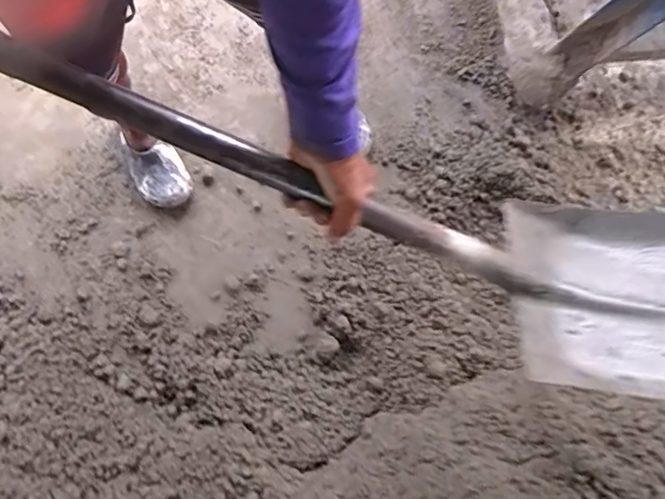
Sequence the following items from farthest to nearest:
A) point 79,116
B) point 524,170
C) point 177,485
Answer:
point 524,170
point 79,116
point 177,485

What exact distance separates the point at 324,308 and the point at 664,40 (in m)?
0.863

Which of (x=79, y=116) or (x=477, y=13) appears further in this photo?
(x=477, y=13)

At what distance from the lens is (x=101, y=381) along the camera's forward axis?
1075 mm

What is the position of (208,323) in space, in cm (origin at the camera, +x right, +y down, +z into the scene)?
(-27.1, 15.4, 113.5)

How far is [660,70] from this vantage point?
136.0cm

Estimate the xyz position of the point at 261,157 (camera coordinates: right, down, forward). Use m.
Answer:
(-0.071, -0.091, 0.502)

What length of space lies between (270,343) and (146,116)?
0.750m

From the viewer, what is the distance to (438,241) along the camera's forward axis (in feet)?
1.837

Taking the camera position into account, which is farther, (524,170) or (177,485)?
(524,170)

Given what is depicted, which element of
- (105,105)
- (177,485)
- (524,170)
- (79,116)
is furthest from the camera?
(524,170)

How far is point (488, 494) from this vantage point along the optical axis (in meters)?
0.877

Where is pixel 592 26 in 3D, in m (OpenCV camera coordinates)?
(0.515, -0.450, 1.057)

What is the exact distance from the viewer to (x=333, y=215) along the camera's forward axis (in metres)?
0.526

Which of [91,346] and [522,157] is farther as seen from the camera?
[522,157]

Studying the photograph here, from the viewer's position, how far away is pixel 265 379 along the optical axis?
112.2 centimetres

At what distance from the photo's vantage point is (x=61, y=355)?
105.9cm

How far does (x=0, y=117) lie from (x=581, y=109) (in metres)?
1.386

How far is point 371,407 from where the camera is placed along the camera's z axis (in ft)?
3.671

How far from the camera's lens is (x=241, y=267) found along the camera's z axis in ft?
3.813

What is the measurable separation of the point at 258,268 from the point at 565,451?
0.629 m

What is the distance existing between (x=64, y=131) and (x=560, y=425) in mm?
1126

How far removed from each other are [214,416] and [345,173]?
74.3 cm
